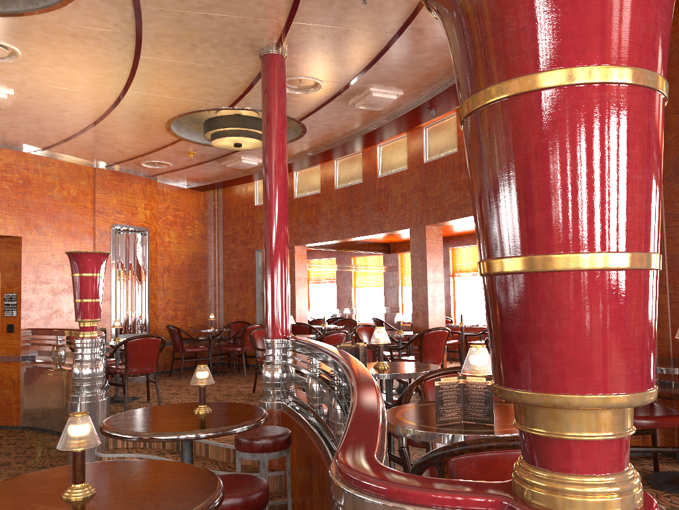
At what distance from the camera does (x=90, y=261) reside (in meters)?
5.18

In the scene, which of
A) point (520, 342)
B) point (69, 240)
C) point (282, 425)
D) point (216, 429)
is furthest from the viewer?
point (69, 240)

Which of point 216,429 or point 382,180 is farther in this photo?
point 382,180

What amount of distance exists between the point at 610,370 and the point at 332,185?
27.8 feet

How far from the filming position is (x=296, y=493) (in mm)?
4084

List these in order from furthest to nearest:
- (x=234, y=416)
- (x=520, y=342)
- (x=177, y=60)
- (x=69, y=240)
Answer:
(x=69, y=240) > (x=177, y=60) > (x=234, y=416) > (x=520, y=342)

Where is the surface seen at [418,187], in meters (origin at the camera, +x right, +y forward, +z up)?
(1.01, 7.54, 0.97)

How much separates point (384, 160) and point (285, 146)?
3642 mm

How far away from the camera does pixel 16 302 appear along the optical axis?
7.53m

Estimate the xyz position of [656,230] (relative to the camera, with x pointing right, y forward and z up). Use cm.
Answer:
(41, 76, 4)

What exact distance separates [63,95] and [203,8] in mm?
2411

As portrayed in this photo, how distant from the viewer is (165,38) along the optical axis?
15.0 feet

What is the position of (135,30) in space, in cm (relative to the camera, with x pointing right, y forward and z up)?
(-153, 442, 175)

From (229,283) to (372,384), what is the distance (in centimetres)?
908

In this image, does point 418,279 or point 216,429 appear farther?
point 418,279

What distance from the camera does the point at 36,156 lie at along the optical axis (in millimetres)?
7810

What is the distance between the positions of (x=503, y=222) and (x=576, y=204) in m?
0.09

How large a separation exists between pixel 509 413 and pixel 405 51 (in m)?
3.61

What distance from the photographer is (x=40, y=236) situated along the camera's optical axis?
7.80 m

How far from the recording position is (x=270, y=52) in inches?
187

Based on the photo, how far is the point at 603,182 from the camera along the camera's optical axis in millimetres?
724

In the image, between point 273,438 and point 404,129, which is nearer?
point 273,438

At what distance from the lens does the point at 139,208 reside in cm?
920
